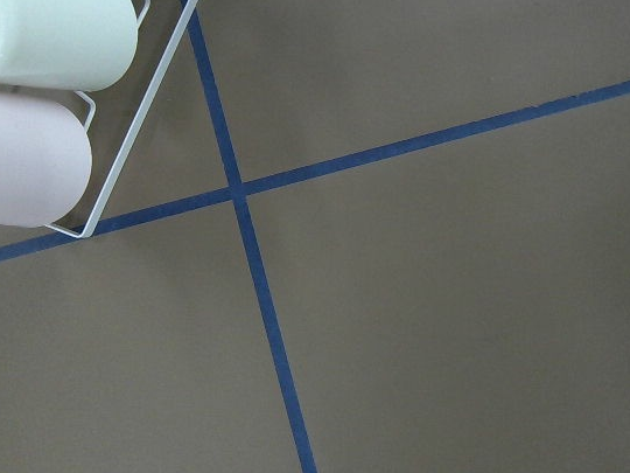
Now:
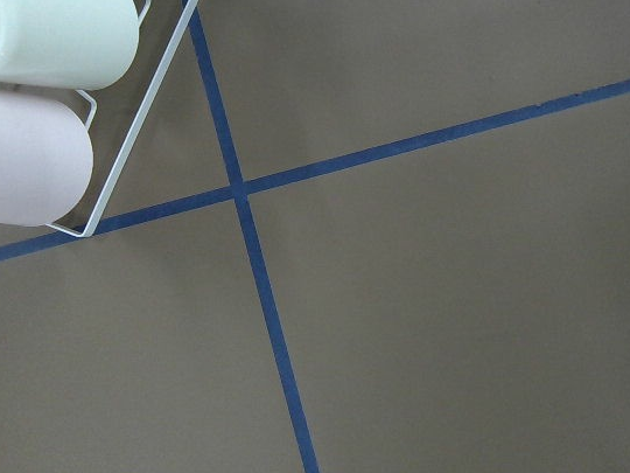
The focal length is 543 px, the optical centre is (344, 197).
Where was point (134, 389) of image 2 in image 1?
[133, 390]
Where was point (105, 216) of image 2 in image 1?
[104, 217]
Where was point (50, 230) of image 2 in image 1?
[49, 231]
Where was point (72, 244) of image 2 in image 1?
[71, 245]
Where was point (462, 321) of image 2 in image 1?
[460, 322]
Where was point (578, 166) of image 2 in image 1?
[576, 167]
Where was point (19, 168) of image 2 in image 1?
[17, 169]
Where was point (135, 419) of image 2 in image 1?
[134, 420]
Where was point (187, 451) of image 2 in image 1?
[185, 452]
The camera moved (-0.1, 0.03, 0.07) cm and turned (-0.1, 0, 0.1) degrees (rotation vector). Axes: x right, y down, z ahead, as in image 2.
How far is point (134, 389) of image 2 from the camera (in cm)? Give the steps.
In image 1: (133, 390)
Lens distortion: small
Without the rotation = (133, 390) rotated by (0.1, 0, -0.1) degrees = (133, 389)
Parallax in x = 133 - 134 = -1 px, too small to triangulate
Estimated depth: about 38.2 cm
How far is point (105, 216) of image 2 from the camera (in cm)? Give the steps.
In image 1: (104, 217)
Lens distortion: small
Without the rotation = (104, 217) rotated by (0.1, 0, -0.1) degrees = (104, 216)
Parallax in x = 104 - 105 = -1 px, too small to triangulate
Estimated depth: about 39.0 cm
